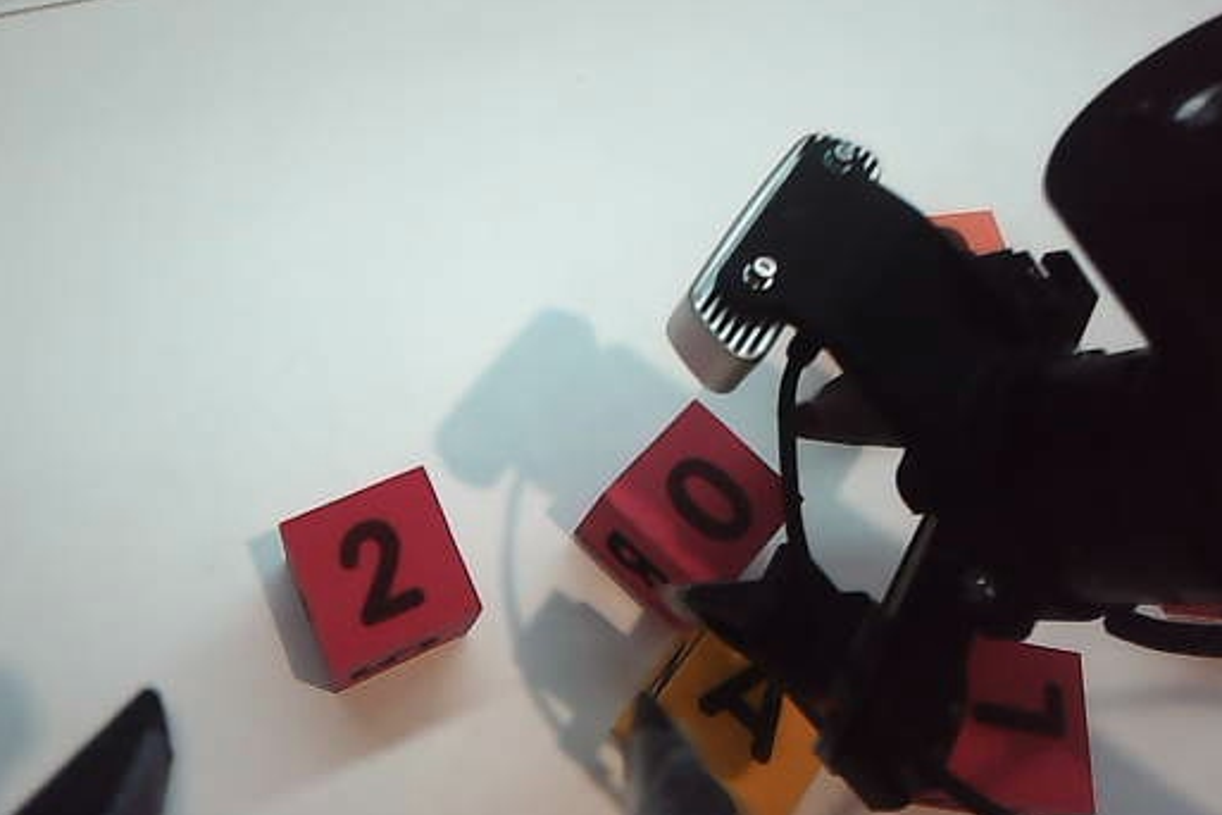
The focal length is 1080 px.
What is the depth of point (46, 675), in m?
0.362
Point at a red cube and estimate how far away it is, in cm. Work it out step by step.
Pixel: (377, 570)
Opposite edges: (346, 496), (412, 657)
Apparent span = √((412 - 346)² + (657 - 496)²) = 174 px
Actual span ≈ 5.4 cm
Depth = focal length × actual span / apparent span = 1080 × 5.4 / 174 = 33.5 cm
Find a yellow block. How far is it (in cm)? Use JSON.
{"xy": [753, 739], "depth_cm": 33.6}
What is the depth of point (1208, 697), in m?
0.414
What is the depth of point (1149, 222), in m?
0.180
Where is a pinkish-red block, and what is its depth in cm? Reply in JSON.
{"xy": [689, 513], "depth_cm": 36.5}
